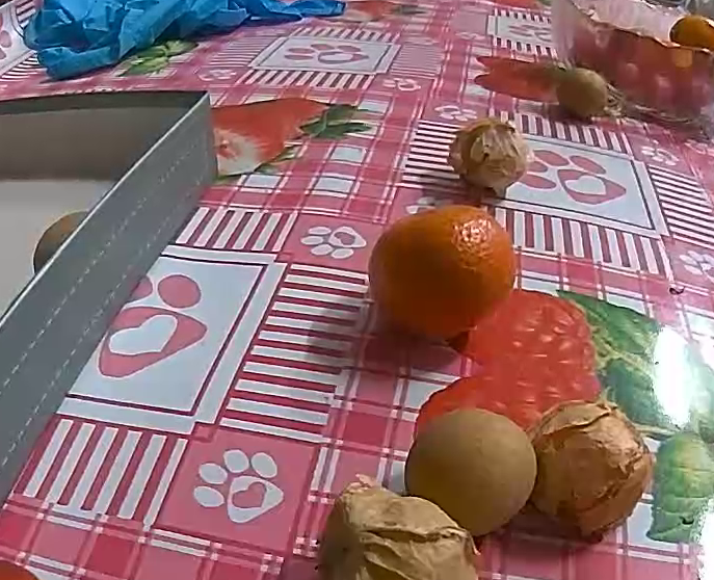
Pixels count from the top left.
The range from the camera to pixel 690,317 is 18.4 centimetres.
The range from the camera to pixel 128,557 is 11.7 centimetres.
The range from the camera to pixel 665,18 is 36.1 centimetres.
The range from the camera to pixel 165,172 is 19.3 centimetres.
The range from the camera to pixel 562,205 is 23.1 centimetres.
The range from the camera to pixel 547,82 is 34.4 centimetres.
